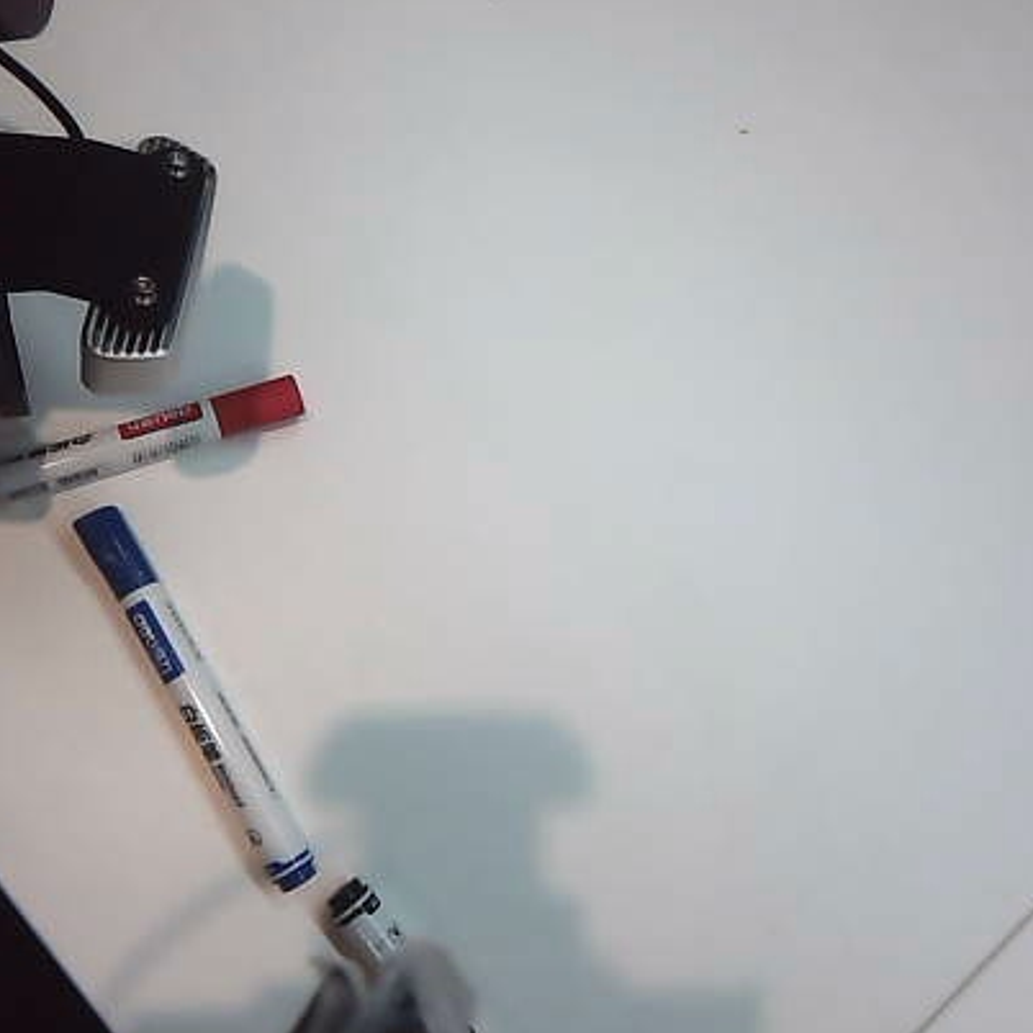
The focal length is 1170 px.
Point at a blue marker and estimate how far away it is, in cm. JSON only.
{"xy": [276, 838], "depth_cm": 38.5}
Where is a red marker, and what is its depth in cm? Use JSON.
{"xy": [60, 466], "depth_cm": 39.8}
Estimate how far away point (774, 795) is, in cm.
43.6
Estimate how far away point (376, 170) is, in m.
0.455
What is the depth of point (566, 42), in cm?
48.2
